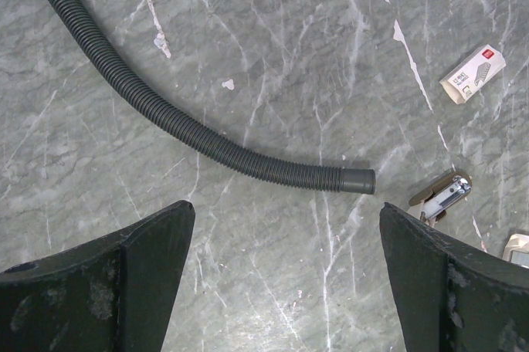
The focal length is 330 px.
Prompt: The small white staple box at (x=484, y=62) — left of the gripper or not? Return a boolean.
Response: False

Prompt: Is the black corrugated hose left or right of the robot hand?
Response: Right

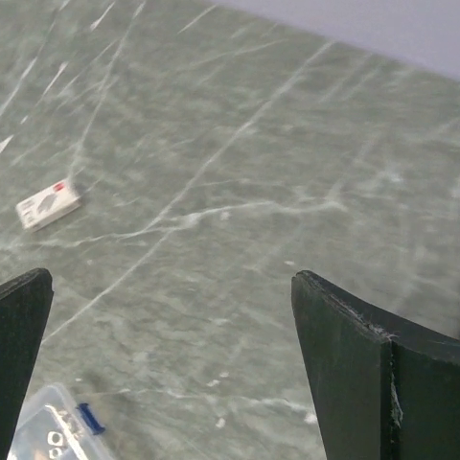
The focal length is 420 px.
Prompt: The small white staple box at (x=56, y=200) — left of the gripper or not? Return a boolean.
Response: True

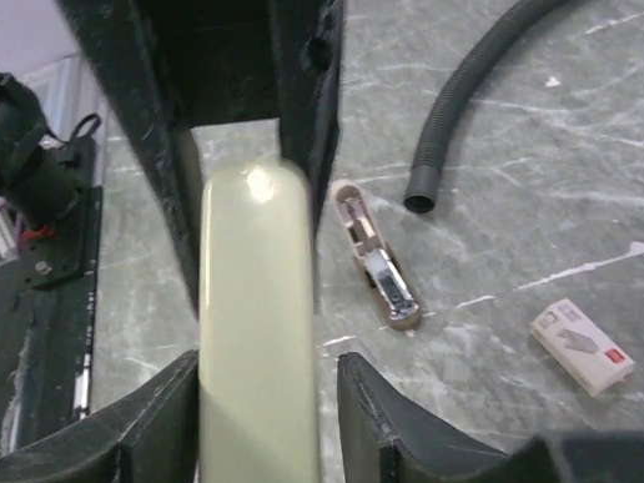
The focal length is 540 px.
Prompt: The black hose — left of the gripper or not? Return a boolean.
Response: False

